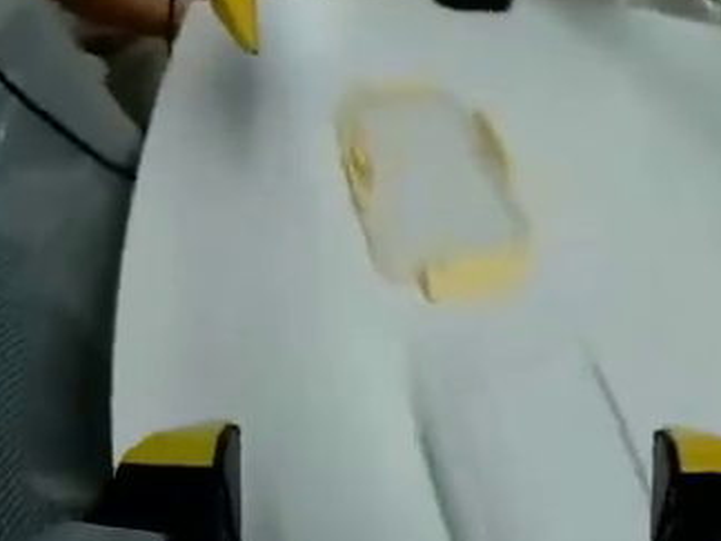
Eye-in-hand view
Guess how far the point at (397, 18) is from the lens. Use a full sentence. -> In camera coordinates, the point at (397, 18) has a depth of 18.4 in.
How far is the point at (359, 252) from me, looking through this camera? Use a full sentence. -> In camera coordinates, the point at (359, 252) has a depth of 11.3 in.
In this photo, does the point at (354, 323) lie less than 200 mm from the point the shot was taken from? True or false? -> False
